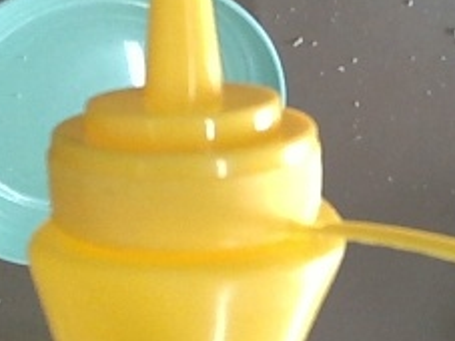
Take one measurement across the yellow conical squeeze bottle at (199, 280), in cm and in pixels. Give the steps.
Actual span ≈ 4.1 cm
Edges: (46, 223), (311, 322)
Span in the image = √((311 − 46)² + (322 − 223)²) = 283 px
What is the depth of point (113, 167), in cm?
10.3
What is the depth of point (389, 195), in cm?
57.3
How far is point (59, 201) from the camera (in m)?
0.111
